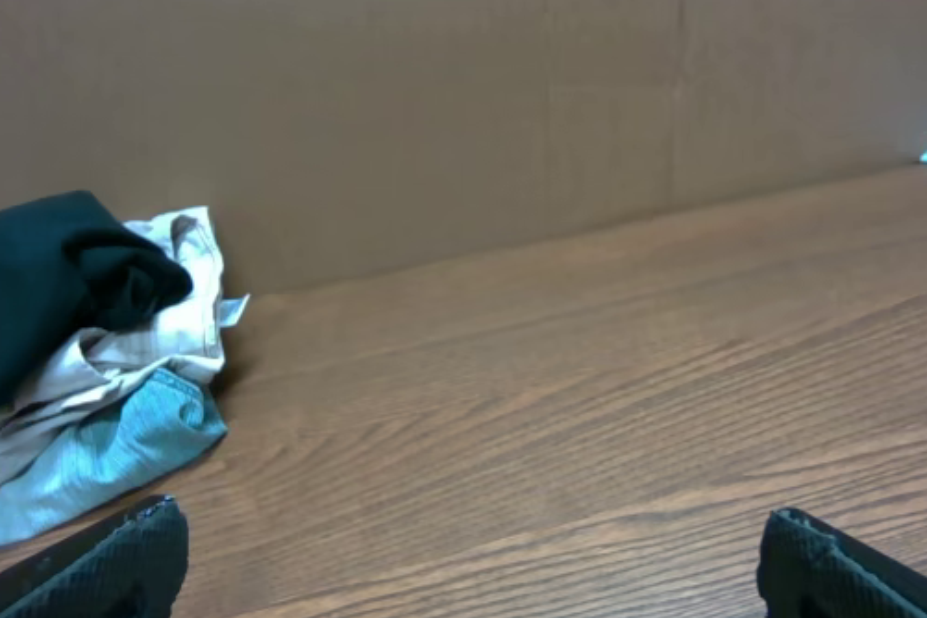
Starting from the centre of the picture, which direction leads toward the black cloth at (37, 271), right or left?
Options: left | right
left
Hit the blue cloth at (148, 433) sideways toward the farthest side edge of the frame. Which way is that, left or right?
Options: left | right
right
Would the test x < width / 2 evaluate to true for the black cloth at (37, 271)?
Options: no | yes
yes
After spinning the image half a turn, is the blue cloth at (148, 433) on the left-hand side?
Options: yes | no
no
